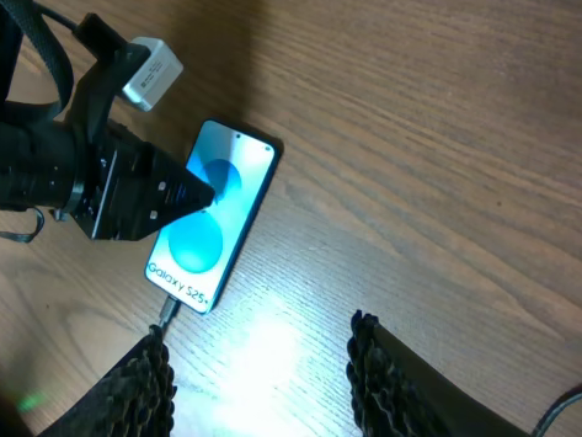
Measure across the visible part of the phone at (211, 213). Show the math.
Actual size ≈ 15.8 cm
Opposite edges: (177, 298), (245, 130)
Size in pixels = sqrt((245 - 177)^2 + (298 - 130)^2) = 181 px
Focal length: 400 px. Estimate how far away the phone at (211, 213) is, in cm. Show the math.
Depth = focal length * actual size / size in pixels = 400 * 15.8 / 181 = 34.9 cm
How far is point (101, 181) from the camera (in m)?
0.247
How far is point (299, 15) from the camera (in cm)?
31.4
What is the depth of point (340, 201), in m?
0.306
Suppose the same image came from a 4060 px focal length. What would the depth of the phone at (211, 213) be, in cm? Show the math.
Depth = focal length * actual size / size in pixels = 4060 * 15.8 / 181 = 354.4 cm
